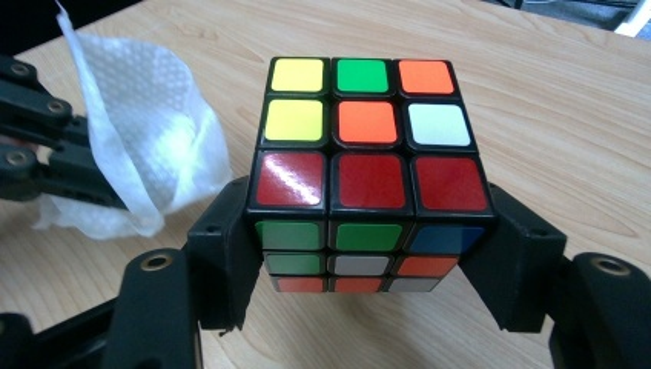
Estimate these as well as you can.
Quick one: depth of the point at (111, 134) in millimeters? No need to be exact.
Its depth is about 113 mm.

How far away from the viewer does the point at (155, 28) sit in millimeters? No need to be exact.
Close to 355 mm.

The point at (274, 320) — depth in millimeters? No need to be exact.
Roughly 152 mm.

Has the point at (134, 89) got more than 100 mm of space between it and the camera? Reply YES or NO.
YES.

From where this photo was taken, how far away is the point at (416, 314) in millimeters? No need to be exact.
The camera is 148 mm from the point at (416, 314).

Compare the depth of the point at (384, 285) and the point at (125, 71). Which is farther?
The point at (125, 71) is farther.

